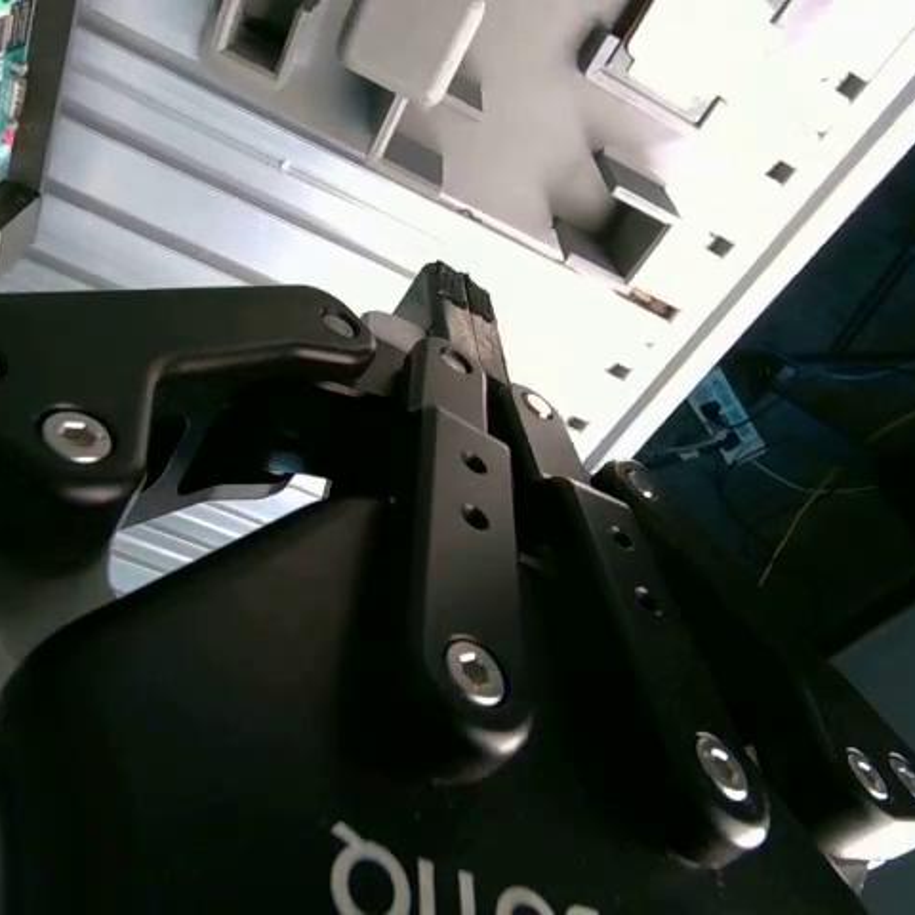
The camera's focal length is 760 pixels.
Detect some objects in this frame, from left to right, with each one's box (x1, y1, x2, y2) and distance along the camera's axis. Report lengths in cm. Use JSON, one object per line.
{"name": "gray plastic block", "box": [339, 0, 484, 107], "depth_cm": 18.1}
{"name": "white power socket", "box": [688, 368, 766, 465], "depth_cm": 136.5}

